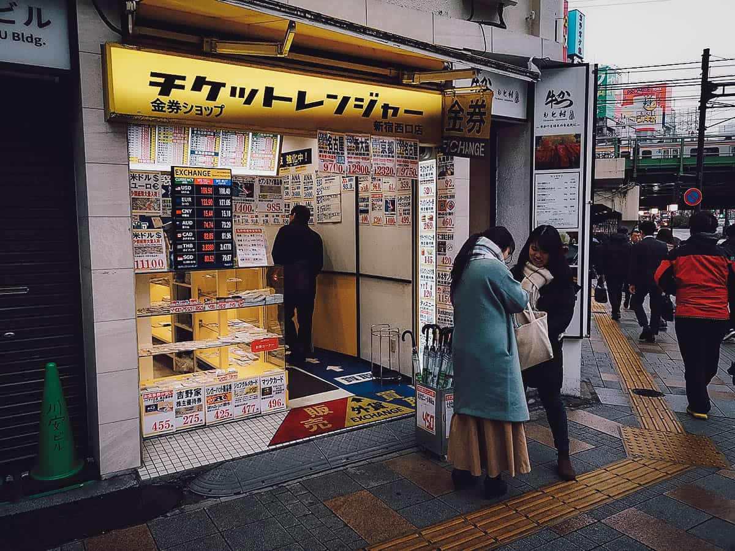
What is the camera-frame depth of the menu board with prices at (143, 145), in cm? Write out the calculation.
Opposite edges: (141, 124), (141, 164)
Real size across the view: about 38.2 cm
Size in pixels = 164 - 124 = 40 px
Focal length: about 530 px
Distance = focal length * real size / size in pixels = 530 * 38.2 / 40 = 506.1 cm
